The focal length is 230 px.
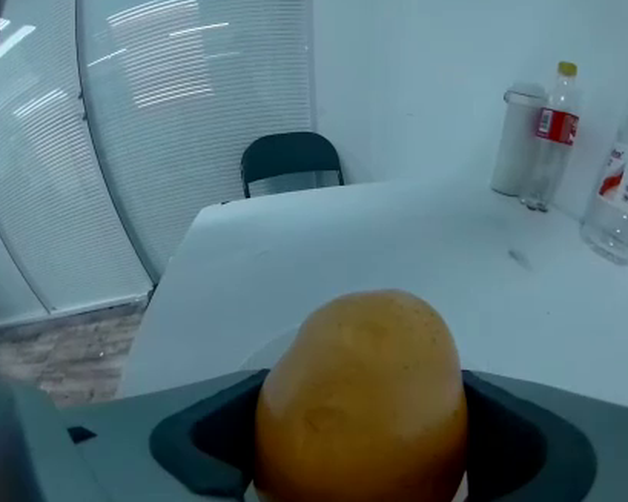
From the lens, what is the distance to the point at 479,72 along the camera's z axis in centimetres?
37.9

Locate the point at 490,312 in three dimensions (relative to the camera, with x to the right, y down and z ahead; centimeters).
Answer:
(14.7, 5.3, 15.5)

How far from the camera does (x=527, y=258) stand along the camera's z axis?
7.75 inches

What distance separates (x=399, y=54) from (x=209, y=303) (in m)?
0.97

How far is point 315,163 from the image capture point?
1.10 metres

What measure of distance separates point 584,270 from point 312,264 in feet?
1.07

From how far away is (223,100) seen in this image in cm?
100.5

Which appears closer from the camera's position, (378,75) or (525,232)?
(525,232)

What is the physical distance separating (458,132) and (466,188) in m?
0.26

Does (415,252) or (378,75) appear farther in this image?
(378,75)

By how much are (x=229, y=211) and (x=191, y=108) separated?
98.9cm

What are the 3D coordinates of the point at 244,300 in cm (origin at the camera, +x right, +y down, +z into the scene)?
(-6.4, 4.4, 21.2)

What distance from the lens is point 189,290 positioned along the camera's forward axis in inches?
9.17

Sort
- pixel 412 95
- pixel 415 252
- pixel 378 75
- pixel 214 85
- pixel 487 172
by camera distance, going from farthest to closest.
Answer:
pixel 214 85
pixel 378 75
pixel 412 95
pixel 487 172
pixel 415 252

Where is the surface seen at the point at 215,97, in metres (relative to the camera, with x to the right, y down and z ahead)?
(-0.491, -0.714, 0.993)

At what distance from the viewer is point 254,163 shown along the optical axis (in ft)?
3.48

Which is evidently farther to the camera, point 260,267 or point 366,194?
point 366,194

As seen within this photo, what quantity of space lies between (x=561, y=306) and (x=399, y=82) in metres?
0.91

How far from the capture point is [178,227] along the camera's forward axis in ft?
4.27

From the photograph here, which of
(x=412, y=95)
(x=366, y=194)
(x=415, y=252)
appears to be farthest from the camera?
(x=412, y=95)

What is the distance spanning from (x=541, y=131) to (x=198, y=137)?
1302mm

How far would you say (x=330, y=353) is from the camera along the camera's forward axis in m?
0.06

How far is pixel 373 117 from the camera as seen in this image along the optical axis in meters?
1.02
